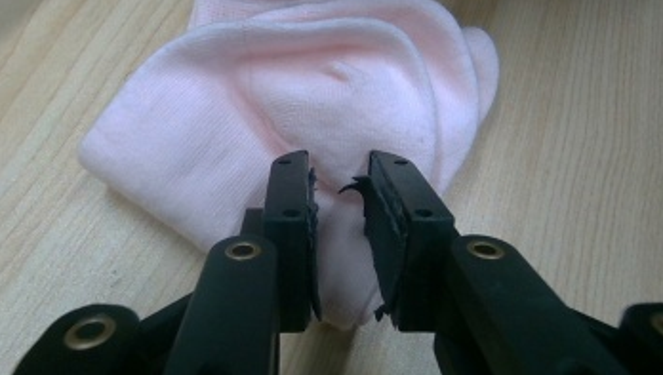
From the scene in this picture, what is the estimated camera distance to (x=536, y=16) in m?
0.168

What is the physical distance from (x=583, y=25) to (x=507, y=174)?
0.270ft

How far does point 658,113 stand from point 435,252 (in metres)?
0.129

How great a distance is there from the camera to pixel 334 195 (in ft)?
0.338

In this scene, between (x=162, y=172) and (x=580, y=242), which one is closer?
(x=162, y=172)

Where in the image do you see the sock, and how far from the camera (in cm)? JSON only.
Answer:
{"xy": [315, 88], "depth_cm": 9.9}

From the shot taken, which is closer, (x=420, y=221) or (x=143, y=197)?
(x=420, y=221)

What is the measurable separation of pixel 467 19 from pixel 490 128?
50mm

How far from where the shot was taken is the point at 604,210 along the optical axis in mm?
131

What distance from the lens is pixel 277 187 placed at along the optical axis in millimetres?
83

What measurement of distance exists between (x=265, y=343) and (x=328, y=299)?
47mm

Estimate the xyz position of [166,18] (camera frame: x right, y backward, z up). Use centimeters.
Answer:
(-5.9, -14.4, 6.0)

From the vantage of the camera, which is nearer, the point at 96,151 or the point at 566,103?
the point at 96,151

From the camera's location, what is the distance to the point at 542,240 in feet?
0.405

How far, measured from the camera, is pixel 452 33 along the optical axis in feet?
0.360

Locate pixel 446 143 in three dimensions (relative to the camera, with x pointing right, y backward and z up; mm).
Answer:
(30, -111, 11)

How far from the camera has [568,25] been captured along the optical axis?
0.167 metres

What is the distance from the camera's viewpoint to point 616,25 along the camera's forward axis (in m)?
0.171
